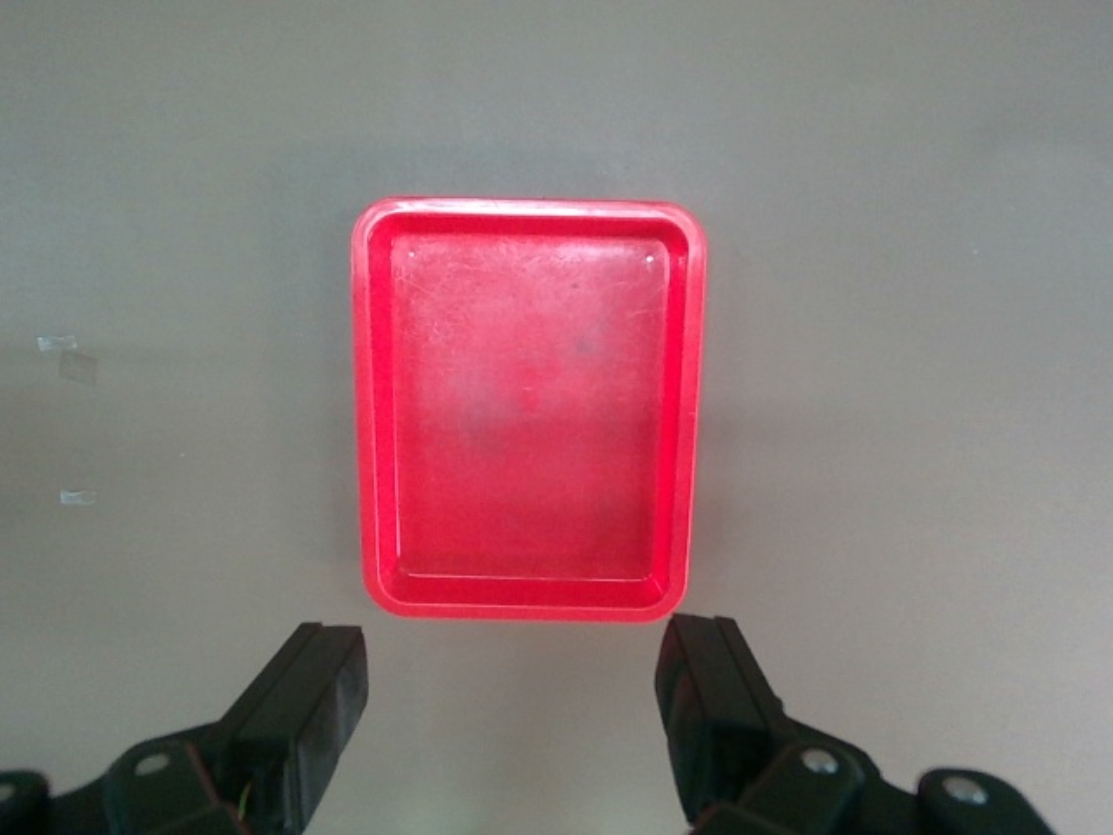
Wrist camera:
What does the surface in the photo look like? A plain, smooth grey surface
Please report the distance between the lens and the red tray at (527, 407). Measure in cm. 55.1
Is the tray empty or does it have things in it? It is empty.
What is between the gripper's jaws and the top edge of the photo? A red tray is just beyond the gripper's jaws.
